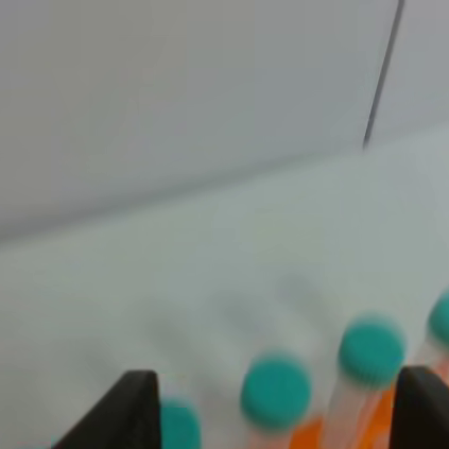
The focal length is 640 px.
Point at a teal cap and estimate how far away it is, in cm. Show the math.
Location: (372, 352)
Opposite edges: (341, 343), (402, 358)
Size in pixels = √((402 - 341)² + (358 - 343)²) = 63 px
Physical size ≈ 2.1 cm
Depth = focal length × physical size / size in pixels = 640 × 2.1 / 63 = 21.3 cm
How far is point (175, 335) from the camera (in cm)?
37.8
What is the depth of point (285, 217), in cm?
45.8
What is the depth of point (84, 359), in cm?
35.8
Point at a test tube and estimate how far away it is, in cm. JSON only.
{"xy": [277, 384], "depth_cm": 20.1}
